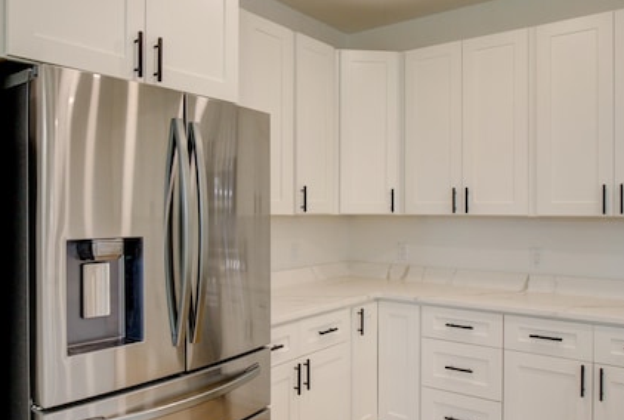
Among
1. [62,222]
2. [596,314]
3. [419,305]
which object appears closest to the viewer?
[62,222]

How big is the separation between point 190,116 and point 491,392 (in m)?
2.14

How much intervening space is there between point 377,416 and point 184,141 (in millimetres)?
2195

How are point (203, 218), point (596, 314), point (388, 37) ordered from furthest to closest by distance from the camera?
point (388, 37) > point (596, 314) > point (203, 218)

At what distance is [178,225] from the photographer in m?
1.66

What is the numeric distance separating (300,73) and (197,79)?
1.12m

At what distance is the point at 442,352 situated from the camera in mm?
2978

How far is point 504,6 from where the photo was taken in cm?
340

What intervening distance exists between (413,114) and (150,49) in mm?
1943

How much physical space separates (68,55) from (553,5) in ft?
9.18

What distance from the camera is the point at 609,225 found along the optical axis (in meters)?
3.07

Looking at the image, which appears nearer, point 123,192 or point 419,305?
point 123,192

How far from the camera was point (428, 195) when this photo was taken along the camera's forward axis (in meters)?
3.34

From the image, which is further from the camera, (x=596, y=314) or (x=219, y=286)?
(x=596, y=314)

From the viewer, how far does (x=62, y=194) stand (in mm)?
1390

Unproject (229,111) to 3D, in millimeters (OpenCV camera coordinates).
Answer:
(-286, -341, 1872)

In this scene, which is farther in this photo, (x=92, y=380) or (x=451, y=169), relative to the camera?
(x=451, y=169)

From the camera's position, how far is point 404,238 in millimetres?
3773

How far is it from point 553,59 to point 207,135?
2057 millimetres

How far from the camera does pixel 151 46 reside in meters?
1.86

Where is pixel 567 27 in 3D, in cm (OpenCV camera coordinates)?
(133, -95, 289)

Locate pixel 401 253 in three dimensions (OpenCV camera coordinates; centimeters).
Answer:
(62, 30, 378)

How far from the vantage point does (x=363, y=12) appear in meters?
3.61
